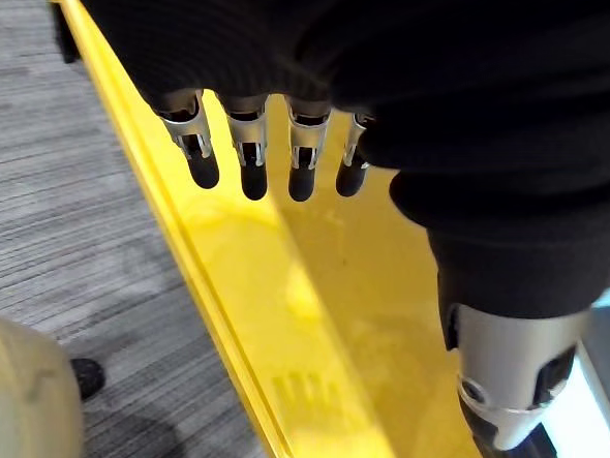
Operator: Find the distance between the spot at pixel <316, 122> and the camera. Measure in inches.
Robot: I'd estimate 4.8 in.
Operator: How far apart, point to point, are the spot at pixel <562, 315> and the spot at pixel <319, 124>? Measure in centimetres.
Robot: Roughly 9.8 cm in a straight line.
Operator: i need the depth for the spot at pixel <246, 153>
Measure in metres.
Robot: Roughly 0.146 m from the viewpoint.
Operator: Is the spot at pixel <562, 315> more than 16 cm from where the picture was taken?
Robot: no
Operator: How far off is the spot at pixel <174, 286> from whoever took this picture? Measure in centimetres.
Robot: 56.9 cm.
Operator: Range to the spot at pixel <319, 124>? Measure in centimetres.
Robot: Roughly 12.4 cm from the viewpoint.
